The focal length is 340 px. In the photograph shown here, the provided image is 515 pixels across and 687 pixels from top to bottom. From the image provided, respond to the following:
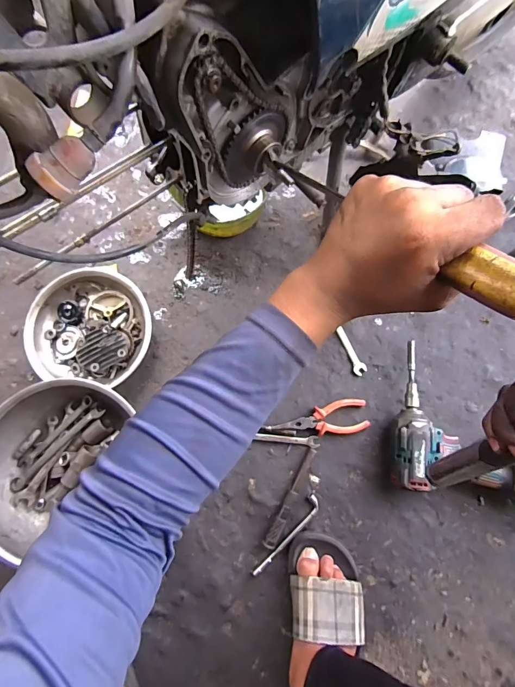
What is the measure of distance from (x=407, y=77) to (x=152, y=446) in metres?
0.465

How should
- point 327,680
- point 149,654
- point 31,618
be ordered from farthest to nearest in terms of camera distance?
point 149,654 → point 327,680 → point 31,618

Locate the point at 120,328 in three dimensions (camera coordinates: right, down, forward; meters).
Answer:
(-0.240, -0.027, 0.602)

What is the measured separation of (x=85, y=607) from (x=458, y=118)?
0.907 meters

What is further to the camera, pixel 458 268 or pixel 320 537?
pixel 320 537

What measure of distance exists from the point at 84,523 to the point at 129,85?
0.262 meters

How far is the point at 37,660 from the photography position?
16.9 centimetres

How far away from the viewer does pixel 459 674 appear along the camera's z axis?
52.0 centimetres

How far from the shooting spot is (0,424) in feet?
1.707

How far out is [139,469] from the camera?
230mm

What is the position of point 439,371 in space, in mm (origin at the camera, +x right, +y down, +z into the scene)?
(315, 48, 594)

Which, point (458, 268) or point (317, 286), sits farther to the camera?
point (317, 286)

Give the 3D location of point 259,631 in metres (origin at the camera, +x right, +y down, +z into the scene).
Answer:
(0.004, 0.450, 0.537)

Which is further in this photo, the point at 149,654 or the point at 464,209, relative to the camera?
the point at 149,654

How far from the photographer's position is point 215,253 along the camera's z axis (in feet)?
2.086

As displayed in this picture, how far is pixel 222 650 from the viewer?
1.743 feet

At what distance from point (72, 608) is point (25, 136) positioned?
273 millimetres

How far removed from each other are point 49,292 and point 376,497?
65.4 cm

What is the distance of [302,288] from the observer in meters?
0.246

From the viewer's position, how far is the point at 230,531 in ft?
1.849

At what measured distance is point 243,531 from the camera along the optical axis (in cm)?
56.3

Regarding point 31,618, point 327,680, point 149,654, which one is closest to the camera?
point 31,618

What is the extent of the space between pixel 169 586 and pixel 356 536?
311mm
